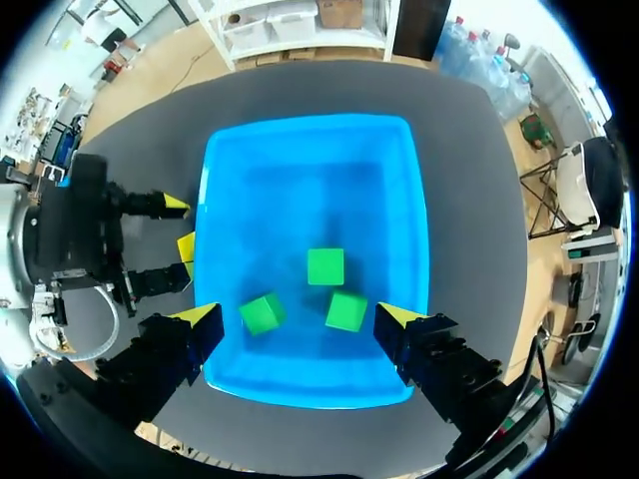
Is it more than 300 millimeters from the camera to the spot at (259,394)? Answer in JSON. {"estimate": false}
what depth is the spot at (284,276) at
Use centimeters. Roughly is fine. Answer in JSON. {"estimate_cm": 20}
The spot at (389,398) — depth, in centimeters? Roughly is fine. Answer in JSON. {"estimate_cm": 11}
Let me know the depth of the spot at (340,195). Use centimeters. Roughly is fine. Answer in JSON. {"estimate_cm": 20}
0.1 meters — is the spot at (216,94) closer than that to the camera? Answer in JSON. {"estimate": false}
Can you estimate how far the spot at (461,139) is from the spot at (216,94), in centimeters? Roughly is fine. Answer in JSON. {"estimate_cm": 36}
